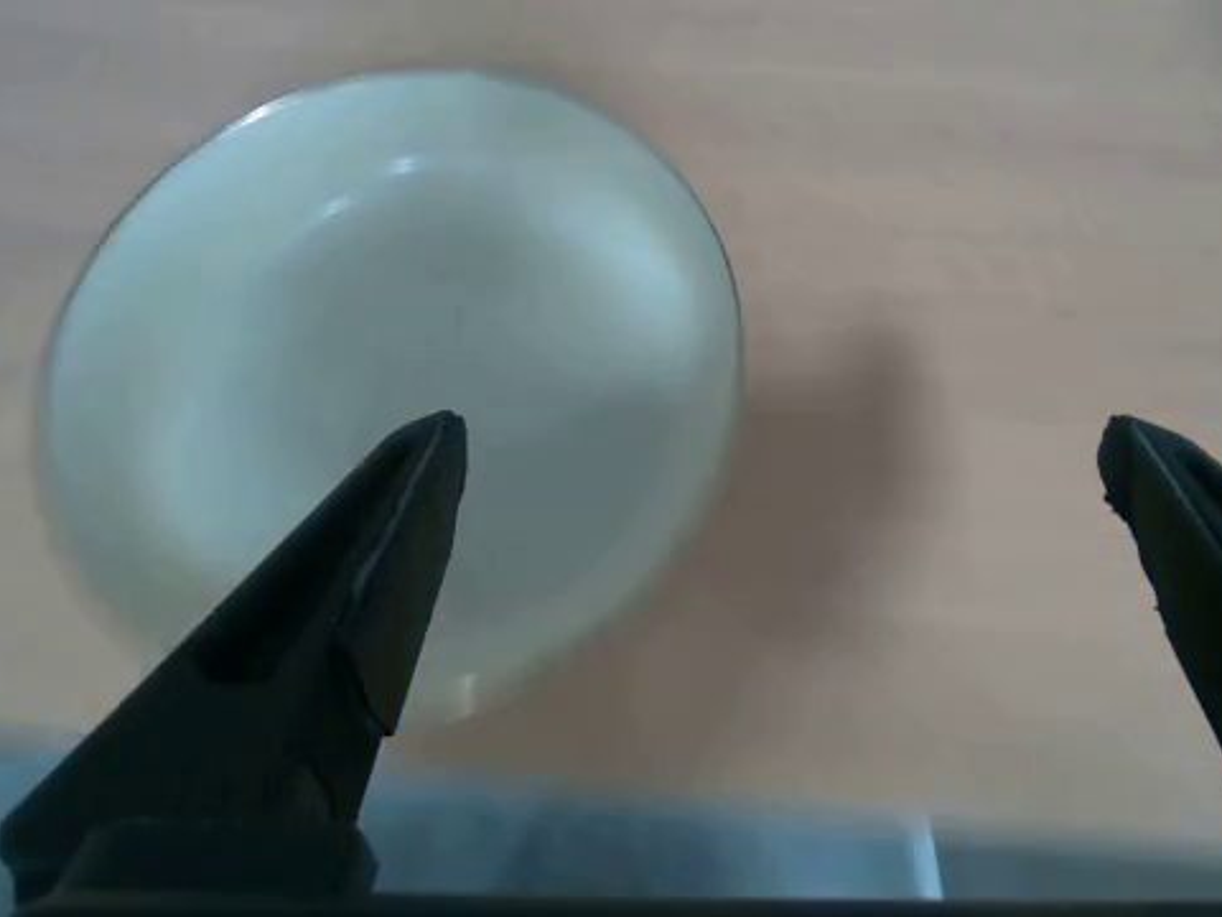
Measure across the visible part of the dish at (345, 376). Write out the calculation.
Physical span ≈ 14.9 cm
Edge pixels: (65, 308), (718, 468)
Apparent span = √((718 − 65)² + (468 − 308)²) = 672 px
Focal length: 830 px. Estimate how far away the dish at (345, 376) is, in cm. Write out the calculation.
Distance = focal length × physical span ÷ apparent span = 830 × 14.9 ÷ 672 = 18.4 cm
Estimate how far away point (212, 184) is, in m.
0.19
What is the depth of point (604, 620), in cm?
16.4
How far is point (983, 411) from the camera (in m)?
0.18
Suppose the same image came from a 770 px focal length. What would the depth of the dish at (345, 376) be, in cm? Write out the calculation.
Distance = focal length × physical span ÷ apparent span = 770 × 14.9 ÷ 672 = 17.1 cm
